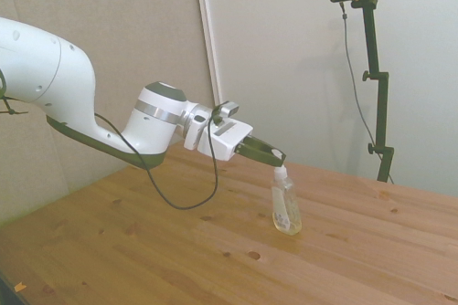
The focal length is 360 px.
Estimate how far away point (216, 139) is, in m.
0.720
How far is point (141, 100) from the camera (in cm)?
72.7
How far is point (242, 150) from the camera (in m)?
0.769
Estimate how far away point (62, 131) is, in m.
0.592
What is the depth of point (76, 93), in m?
0.562
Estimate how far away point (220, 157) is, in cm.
71.9
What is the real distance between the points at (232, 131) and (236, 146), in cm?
4.6
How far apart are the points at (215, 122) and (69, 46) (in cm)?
34.8
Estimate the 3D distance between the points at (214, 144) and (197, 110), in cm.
11.4
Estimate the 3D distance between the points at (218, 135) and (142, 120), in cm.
15.7
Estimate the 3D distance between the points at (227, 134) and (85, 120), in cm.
29.1
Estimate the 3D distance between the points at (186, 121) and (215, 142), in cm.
11.6
